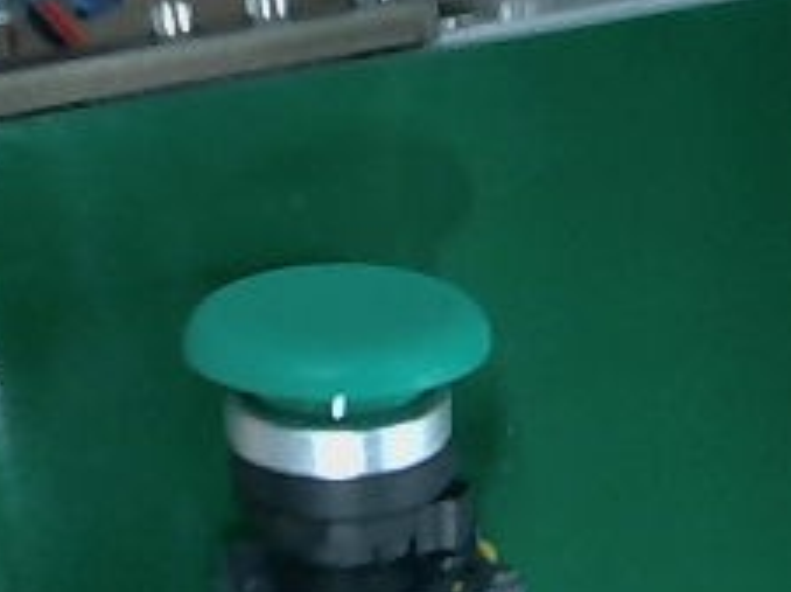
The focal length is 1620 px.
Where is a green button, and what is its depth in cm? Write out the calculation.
Pixel: (337, 345)
Edges: (187, 341), (491, 341)
Size in pixels = 491 - 187 = 304 px
Real size ≈ 4.0 cm
Distance = focal length * real size / size in pixels = 1620 * 4.0 / 304 = 21.3 cm
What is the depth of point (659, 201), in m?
0.229
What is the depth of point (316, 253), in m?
0.225
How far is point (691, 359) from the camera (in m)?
0.234
